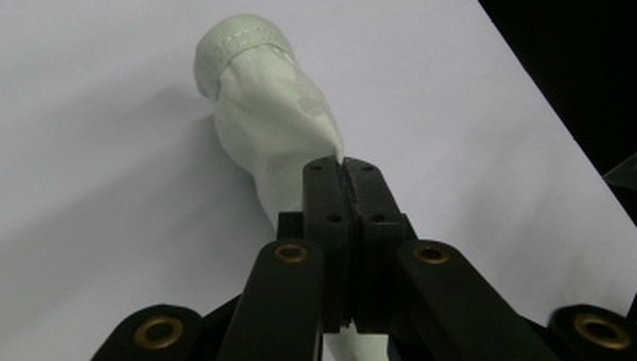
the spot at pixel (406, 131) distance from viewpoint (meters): 0.259
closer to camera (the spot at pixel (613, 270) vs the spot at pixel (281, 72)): spot at pixel (281, 72)
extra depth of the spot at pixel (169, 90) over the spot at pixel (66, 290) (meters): 0.042
